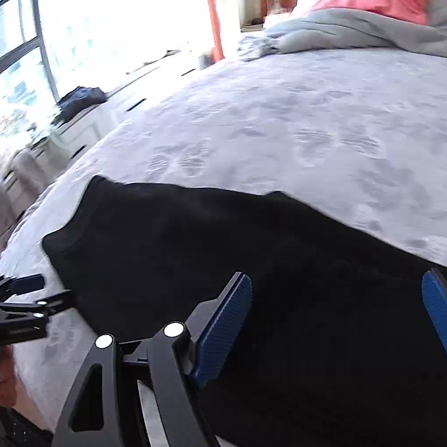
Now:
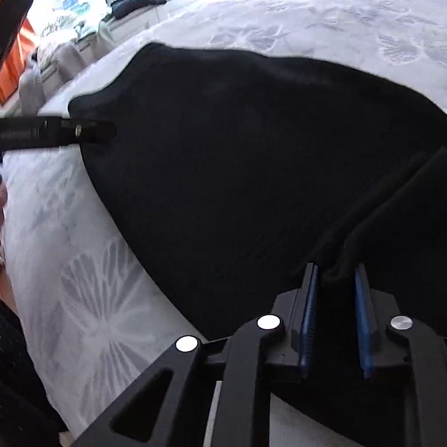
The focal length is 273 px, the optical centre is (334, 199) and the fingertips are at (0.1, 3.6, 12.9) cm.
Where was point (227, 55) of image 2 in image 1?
[157, 191]
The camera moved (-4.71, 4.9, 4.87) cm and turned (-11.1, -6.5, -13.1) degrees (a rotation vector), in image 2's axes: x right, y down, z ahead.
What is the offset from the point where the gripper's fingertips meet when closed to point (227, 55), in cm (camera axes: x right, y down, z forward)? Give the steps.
In image 1: (157, 191)
Lens distortion: too large to triangulate
Depth by eye ≈ 23.2 cm
Right of the camera ≈ -10.9 cm
Down from the camera ≈ -14.6 cm
From the fingertips = (right, down, depth) - fingertips = (-10.9, -14.6, 23.2) - (0.1, 3.6, 12.9) = (-11.0, -18.2, 10.3) cm
If I closed now, would that point be between the fingertips? no
